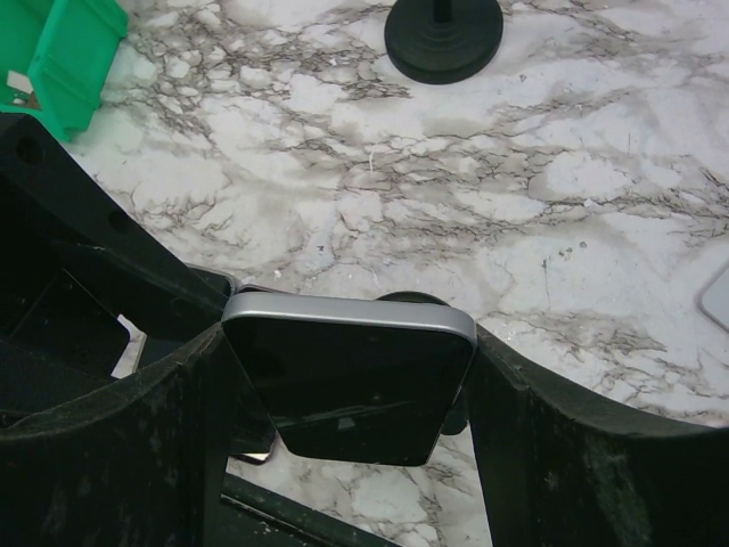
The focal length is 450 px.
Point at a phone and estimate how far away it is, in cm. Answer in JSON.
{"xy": [355, 378], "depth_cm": 13.8}
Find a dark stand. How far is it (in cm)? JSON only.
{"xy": [439, 40], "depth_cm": 41.3}
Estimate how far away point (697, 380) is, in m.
0.34
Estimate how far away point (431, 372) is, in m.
0.13
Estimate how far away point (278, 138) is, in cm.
44.1
